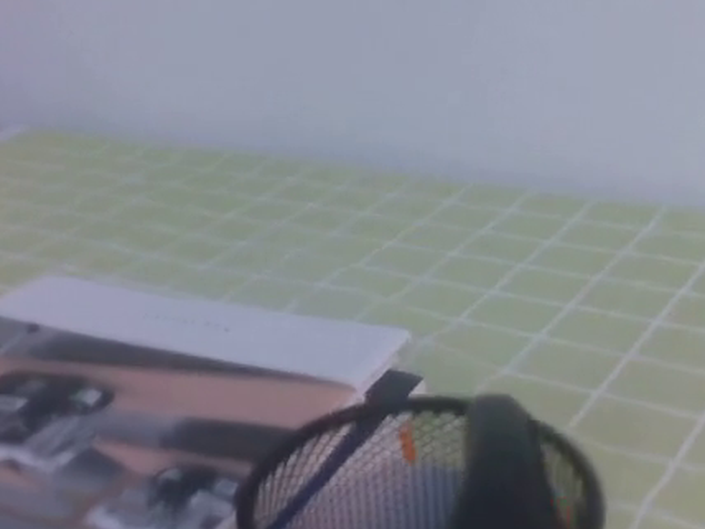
Q1. Can you tell if the wall @ (404, 14) is more than 100cm away from the camera?
A1. No.

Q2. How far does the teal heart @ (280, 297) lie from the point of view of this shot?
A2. No teal heart in view, so I can't say.

